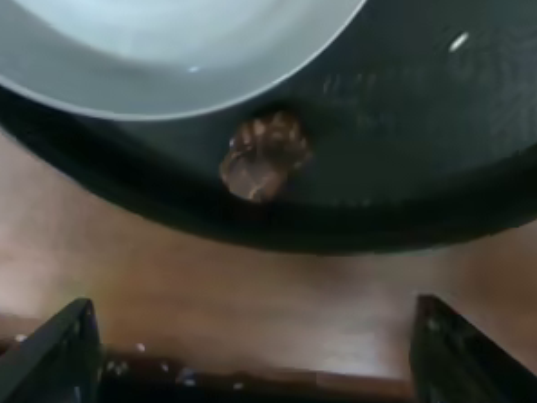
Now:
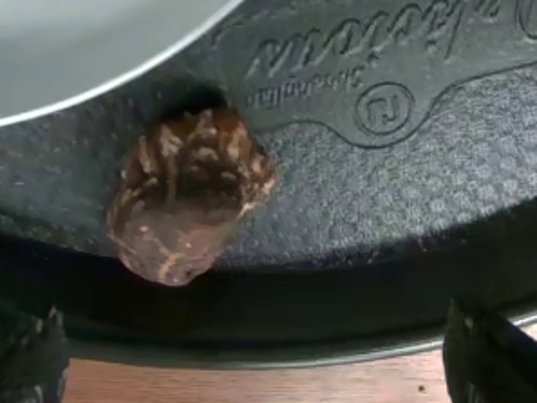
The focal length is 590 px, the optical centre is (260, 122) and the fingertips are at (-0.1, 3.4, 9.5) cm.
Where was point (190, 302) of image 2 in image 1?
[264, 215]
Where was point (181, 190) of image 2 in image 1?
[263, 153]
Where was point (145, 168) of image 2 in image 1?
[245, 141]
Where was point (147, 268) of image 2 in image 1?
[242, 192]
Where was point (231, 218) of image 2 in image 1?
[288, 170]
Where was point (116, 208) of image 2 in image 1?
[228, 160]
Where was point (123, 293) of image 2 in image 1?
[227, 207]
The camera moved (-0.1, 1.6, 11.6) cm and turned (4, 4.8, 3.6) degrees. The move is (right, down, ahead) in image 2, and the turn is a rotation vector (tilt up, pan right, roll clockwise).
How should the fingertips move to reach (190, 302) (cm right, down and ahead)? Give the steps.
Match in image 1: (264, 215)
Lens distortion: small
Without the rotation = (264, 215) rotated by (-4, -4.8, -3.6) degrees = (221, 259)
Shift in y = 259 − 302 = -43 px
Pixels from centre = 259 − 122 = 137 px
Depth = (focal length × move down − pixels from centre × move ahead) / shift = (590 × 1.6 − 137 × 11.6) / (-43) = (944 − 1589.2) / (-43) = -645.2 / (-43) = 15.0 cm
Right of the camera = (x − centre x) × depth / focal length = (190 − 260) × 15.0 / 590 = -1.8 cm
Down from the camera = (y − centre y) × depth / focal length = (302 − 122) × 15.0 / 590 = 4.6 cm
From the fingertips = (right, down, depth) − fingertips = (-1.8, 4.6, 15.0) − (-0.1, 3.4, 9.5) = (-1.7, 1.2, 5.5) cm
Between the fingers? no
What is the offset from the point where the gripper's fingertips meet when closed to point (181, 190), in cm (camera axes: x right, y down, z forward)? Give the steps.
Match in image 1: (263, 153)
Lens distortion: small
Without the rotation = (263, 153) rotated by (-4, -4.8, -3.6) degrees = (217, 196)
Shift in x = 217 − 181 = 36 px
Pixels from centre = 217 − 260 = -43 px
Depth = (focal length × move right − pixels from centre × move ahead) / shift = (590 × (-0.1) − (-43) × 11.6) / 36 = (-59 − (-498.8)) / 36 = 439.8 / 36 = 12.2 cm
Right of the camera = (x − centre x) × depth / focal length = (181 − 260) × 12.2 / 590 = -1.6 cm
Down from the camera = (y − centre y) × depth / focal length = (190 − 122) × 12.2 / 590 = 1.4 cm
From the fingertips = (right, down, depth) − fingertips = (-1.6, 1.4, 12.2) − (-0.1, 3.4, 9.5) = (-1.5, -2.0, 2.7) cm
Between the fingers? no
